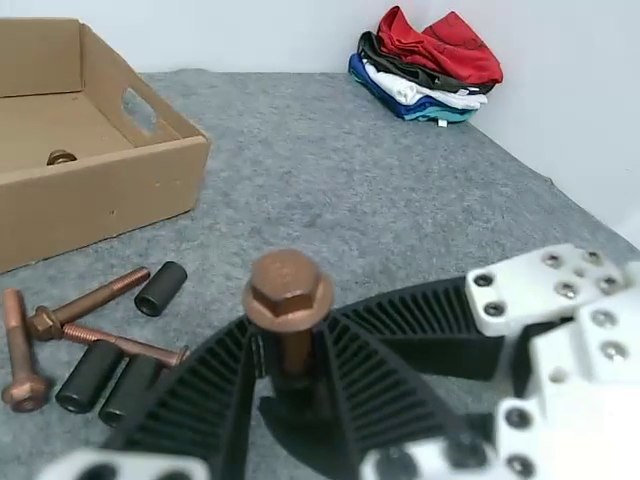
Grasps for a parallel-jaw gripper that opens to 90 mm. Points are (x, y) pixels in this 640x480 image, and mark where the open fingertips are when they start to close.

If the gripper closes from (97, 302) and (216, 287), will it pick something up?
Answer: No

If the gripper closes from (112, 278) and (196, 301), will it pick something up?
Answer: No

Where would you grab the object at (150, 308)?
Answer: [[130, 318], [190, 272]]

